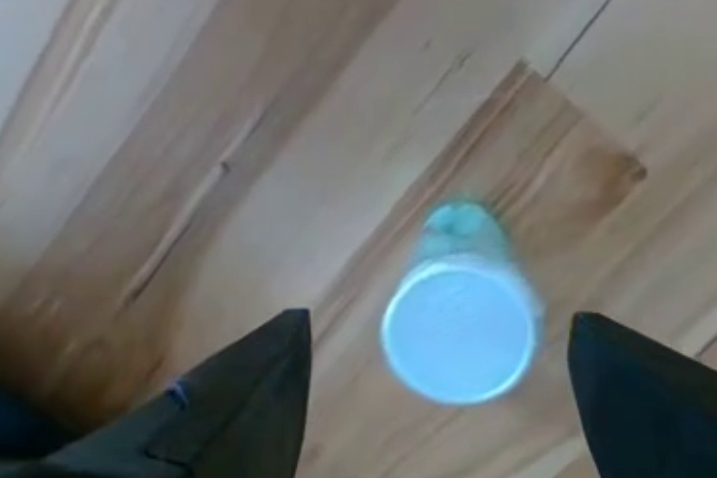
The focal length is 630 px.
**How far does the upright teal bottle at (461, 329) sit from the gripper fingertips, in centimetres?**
approx. 0.3 cm

